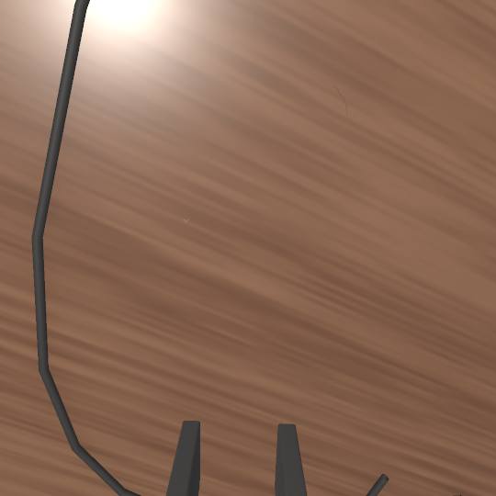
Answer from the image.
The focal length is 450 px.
point (212, 254) approach depth from the gripper tips (cm): 7.1
fingertip distance (point (82, 226)) (cm): 10.6
L/R of point (273, 417) w.r.t. gripper: right
point (212, 254) left/right of gripper: left
end effector to point (273, 417) axial (cm): 8.2
